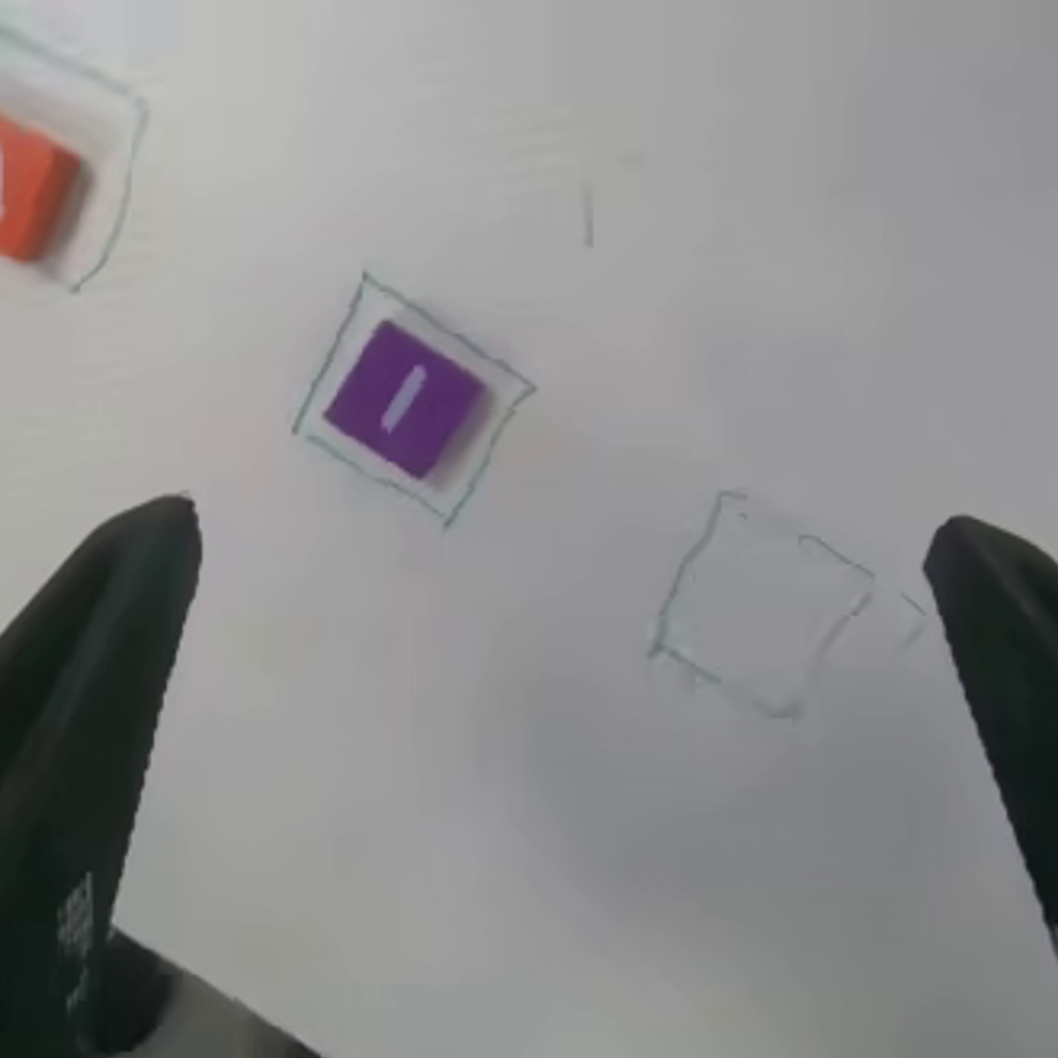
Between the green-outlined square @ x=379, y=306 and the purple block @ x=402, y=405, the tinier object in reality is the purple block.
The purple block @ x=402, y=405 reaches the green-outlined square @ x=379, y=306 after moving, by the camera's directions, 0.6 cm left, 2.7 cm up and 0.8 cm forward.
